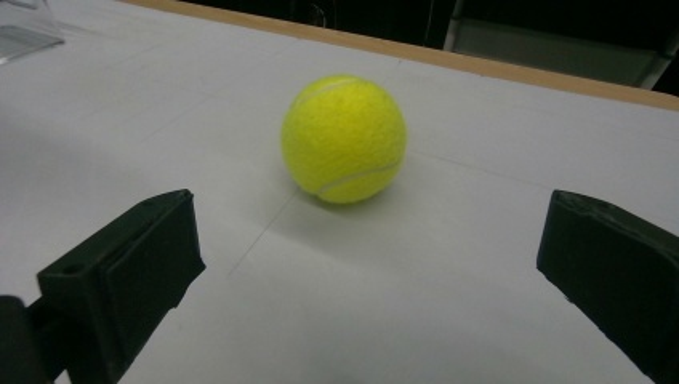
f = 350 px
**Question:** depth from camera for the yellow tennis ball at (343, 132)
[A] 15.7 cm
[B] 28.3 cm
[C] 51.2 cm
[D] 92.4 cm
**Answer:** A

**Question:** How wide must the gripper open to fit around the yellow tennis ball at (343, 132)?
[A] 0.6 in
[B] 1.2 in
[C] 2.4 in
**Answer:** C

